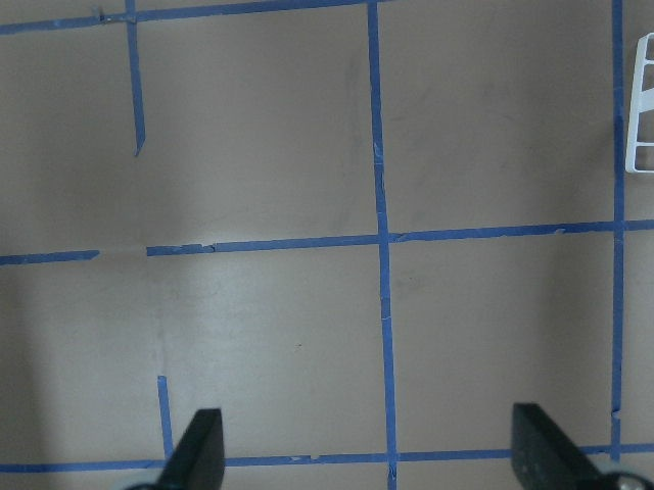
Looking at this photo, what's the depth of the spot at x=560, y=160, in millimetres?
474 mm
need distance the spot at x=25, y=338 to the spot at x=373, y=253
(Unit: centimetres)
39.3 cm
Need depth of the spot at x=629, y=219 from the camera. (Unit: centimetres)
47.8 cm
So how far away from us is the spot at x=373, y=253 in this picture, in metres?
0.492 m
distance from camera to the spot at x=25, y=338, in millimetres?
517 mm
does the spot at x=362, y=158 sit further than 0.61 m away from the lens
No
